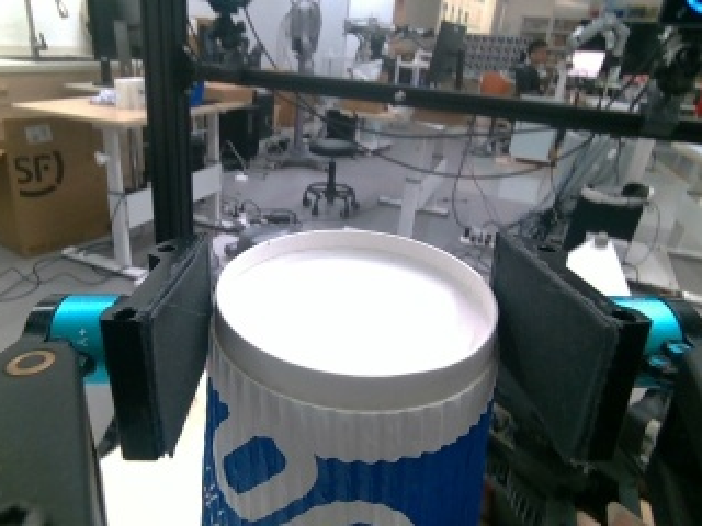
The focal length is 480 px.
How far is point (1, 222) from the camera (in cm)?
237.6
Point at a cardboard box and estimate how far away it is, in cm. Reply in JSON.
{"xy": [42, 178], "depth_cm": 227.1}
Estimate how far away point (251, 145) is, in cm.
428.2
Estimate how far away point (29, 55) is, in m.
2.86
